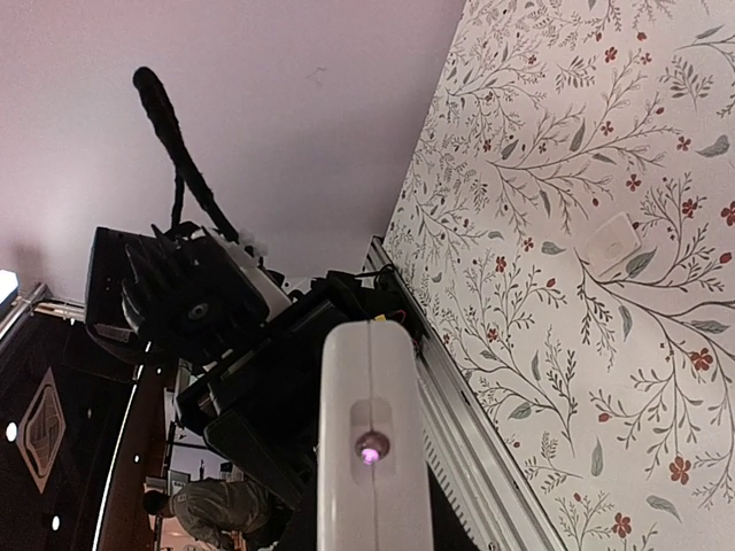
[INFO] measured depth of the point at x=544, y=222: 35 cm
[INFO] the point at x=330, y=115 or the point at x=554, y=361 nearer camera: the point at x=554, y=361
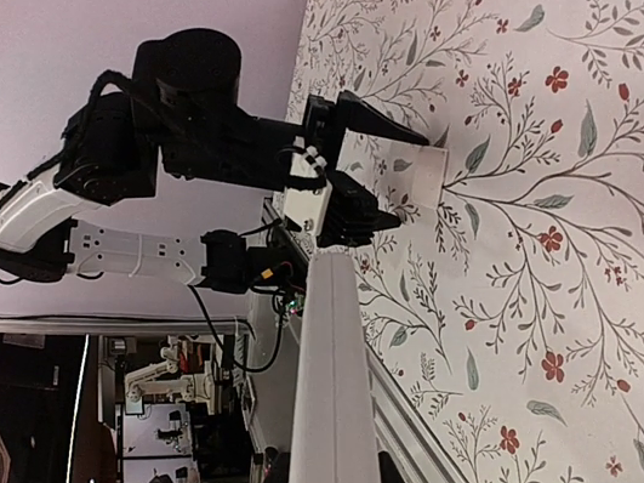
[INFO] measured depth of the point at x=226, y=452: 367 cm
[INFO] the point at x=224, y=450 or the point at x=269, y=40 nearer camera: the point at x=269, y=40
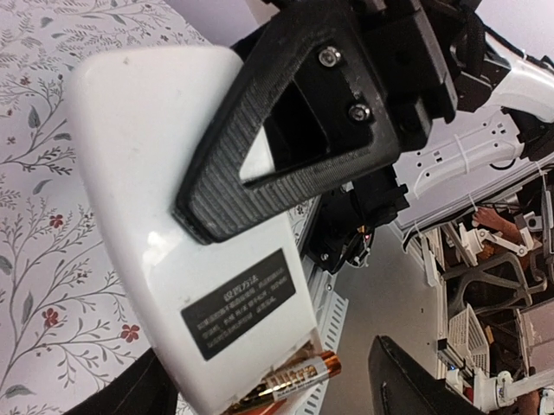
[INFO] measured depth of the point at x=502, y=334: 221 cm
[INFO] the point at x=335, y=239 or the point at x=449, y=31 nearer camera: the point at x=449, y=31
